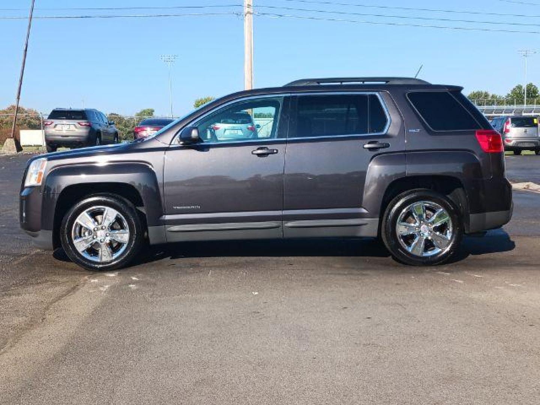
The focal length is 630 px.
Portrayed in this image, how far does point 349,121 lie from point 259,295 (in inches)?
89.0

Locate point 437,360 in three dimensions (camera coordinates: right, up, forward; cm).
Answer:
(107, -100, 402)

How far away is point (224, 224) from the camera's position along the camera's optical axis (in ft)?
21.5

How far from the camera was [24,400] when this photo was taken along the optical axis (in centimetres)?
349

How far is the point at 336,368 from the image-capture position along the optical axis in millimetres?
3908

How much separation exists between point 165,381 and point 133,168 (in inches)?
126

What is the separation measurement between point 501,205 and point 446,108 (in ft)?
3.93

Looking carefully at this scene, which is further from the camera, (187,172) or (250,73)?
(250,73)

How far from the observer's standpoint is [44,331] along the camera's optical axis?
4.65 meters

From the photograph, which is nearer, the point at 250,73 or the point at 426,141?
the point at 426,141

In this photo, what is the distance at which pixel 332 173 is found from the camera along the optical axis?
6.55 metres

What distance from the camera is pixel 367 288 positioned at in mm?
5801

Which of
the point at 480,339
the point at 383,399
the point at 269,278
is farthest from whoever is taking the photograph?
the point at 269,278

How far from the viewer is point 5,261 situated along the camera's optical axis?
6984 mm

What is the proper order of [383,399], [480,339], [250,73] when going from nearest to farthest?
[383,399] → [480,339] → [250,73]

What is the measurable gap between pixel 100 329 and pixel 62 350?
0.46 meters

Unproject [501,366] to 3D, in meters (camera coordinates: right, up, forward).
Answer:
(1.43, -1.02, 3.91)

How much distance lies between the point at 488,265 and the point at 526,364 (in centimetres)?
291

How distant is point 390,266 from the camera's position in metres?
6.73

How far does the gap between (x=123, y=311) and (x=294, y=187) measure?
229 cm

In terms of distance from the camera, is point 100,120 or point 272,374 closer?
point 272,374

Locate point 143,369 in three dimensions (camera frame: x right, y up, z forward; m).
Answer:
(-0.78, -1.03, 3.92)

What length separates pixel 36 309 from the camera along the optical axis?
5191mm
